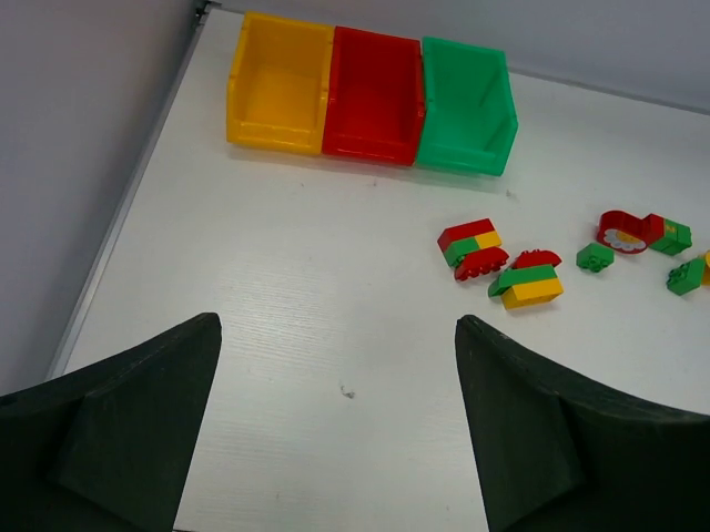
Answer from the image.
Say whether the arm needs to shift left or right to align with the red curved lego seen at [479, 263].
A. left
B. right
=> B
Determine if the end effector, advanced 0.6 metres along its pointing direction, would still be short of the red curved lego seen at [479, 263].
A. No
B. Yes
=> A
